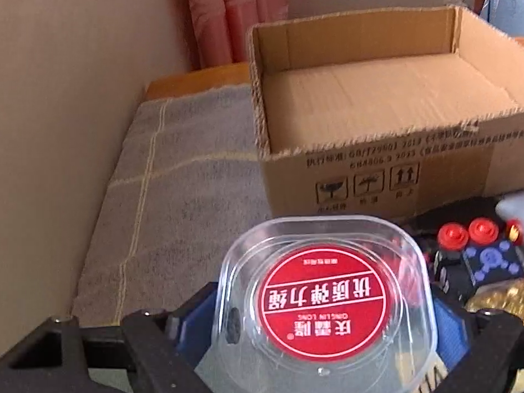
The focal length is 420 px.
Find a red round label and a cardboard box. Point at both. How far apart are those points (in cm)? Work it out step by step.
Red round label: pixel (323, 301), depth ≈ 12.8 cm
Cardboard box: pixel (400, 114), depth ≈ 37.4 cm
Difference in the image plane ≈ 12.8 cm
Depth difference = 37.4 − 12.8 = 24.6 cm
Total distance = √(difference in the image plane² + depth difference²) = √(12.8² + 24.6²) = 27.7 cm
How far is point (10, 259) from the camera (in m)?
0.200
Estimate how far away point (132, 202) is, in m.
0.333
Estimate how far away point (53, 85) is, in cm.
27.4
